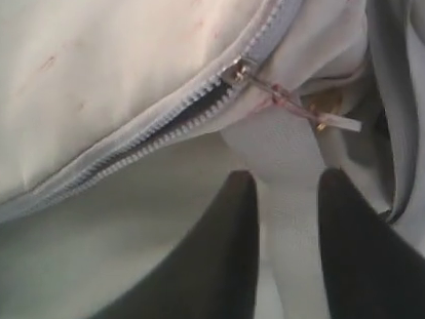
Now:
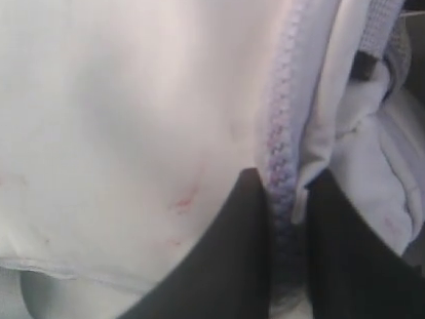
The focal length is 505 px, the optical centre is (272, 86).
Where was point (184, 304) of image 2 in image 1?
on the gripper
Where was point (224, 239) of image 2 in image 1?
on the gripper
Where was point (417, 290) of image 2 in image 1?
on the gripper
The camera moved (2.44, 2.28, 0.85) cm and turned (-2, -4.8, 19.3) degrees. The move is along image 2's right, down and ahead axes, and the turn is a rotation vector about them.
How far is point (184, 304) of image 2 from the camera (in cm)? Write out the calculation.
Match in image 1: it moves with the camera, so can't triangulate
Depth by eye ≈ 6.9 cm
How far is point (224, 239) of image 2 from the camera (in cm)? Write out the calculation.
Match in image 1: it moves with the camera, so can't triangulate
Depth by eye ≈ 8.6 cm
